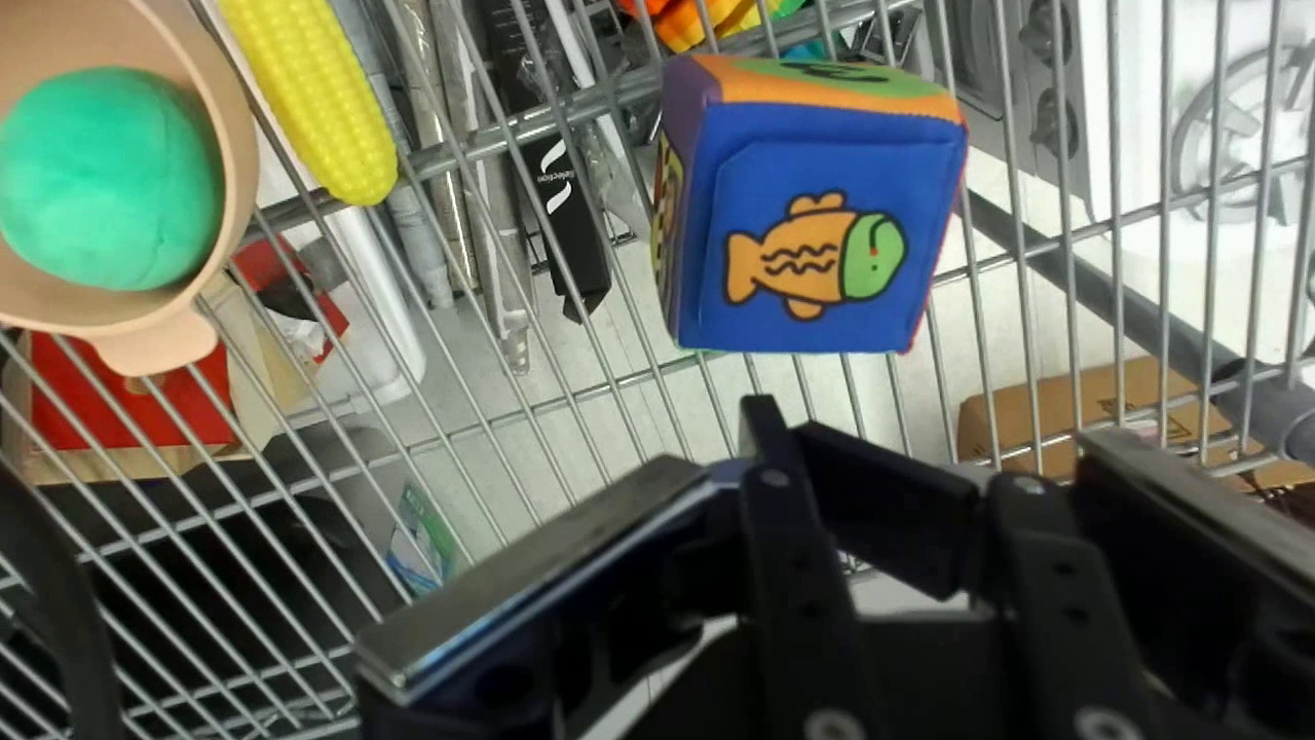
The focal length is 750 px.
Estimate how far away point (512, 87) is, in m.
0.710
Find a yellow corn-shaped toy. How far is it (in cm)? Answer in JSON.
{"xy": [290, 34], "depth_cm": 23.2}
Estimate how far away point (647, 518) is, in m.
0.115
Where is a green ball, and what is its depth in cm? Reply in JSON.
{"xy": [111, 173], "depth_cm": 21.3}
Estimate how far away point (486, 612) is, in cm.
9.4
